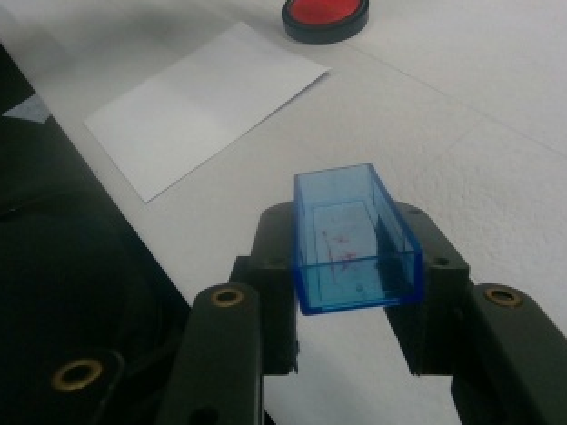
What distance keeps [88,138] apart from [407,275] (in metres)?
0.274

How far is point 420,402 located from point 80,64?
35.7cm

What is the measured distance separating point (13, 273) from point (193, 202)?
0.113 metres

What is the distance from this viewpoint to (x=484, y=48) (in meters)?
0.266

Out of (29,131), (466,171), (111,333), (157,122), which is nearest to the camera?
(466,171)

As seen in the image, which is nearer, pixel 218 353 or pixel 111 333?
pixel 218 353

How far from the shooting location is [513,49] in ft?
0.852

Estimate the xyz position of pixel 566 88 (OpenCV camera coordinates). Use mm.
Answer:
(175, -77, 233)

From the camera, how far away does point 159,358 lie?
0.065 m

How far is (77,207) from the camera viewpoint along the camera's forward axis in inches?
11.34

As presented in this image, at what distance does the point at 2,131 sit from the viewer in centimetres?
34.9

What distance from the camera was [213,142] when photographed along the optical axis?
0.856 ft

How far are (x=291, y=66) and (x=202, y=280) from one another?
17.3 cm

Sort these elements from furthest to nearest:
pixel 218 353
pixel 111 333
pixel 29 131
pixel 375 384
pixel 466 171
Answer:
1. pixel 29 131
2. pixel 111 333
3. pixel 466 171
4. pixel 375 384
5. pixel 218 353

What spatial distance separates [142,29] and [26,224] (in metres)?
0.198

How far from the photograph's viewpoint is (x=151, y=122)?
284 mm

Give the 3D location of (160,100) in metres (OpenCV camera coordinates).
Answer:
(-0.090, -0.082, 0.296)

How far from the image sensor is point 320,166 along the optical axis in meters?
0.234

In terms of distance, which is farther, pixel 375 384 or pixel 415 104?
pixel 415 104

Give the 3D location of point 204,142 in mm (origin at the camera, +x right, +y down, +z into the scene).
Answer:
(-52, -46, 263)

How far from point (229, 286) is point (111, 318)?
193 mm

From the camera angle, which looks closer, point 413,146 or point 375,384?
point 375,384

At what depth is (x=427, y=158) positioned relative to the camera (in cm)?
22.2
